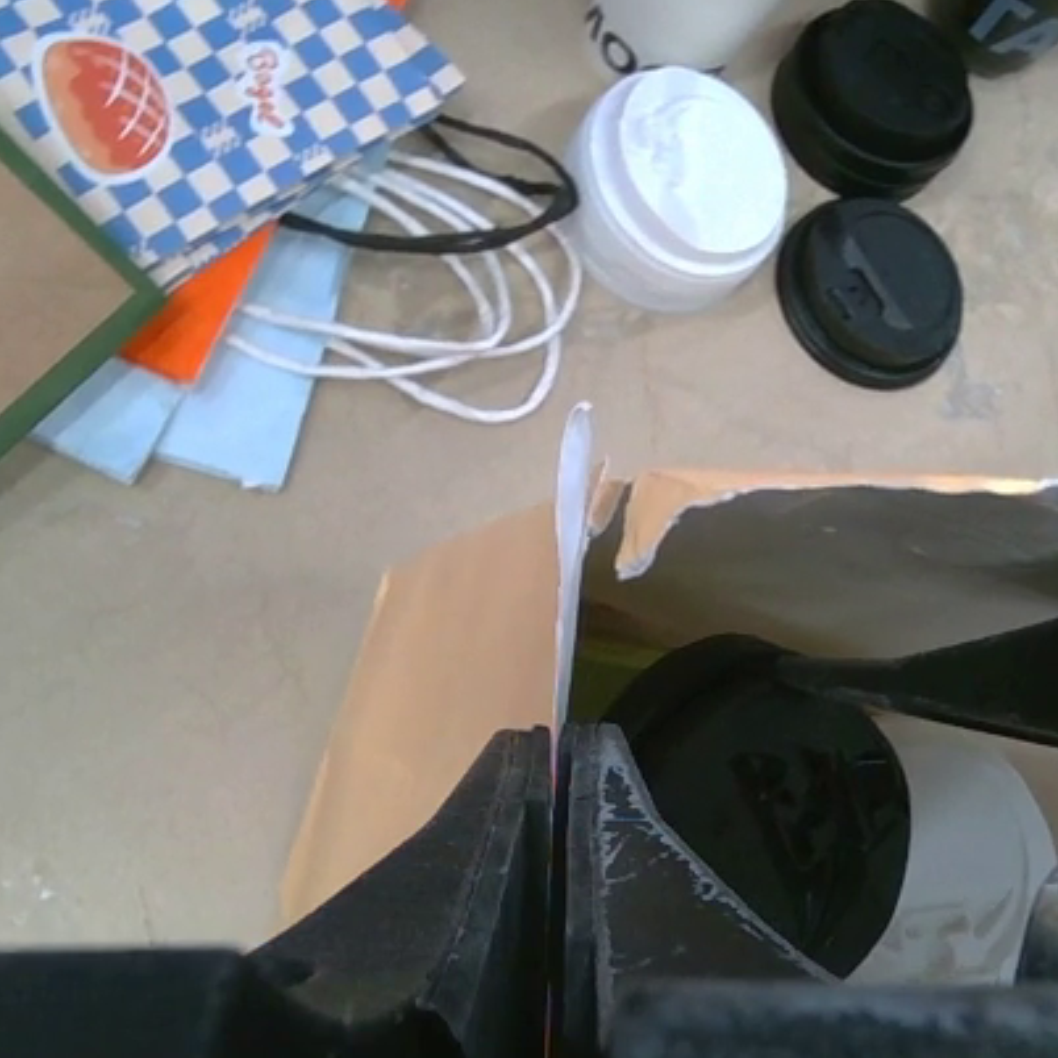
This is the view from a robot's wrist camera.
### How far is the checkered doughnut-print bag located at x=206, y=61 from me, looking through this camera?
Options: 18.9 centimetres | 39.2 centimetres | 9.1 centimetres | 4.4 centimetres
39.2 centimetres

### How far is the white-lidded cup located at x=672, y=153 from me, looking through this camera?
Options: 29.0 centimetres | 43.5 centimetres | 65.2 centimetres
43.5 centimetres

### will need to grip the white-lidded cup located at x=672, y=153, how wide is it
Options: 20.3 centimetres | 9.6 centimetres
9.6 centimetres

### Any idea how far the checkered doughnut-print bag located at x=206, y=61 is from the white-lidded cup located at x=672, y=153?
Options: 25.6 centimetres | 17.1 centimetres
17.1 centimetres

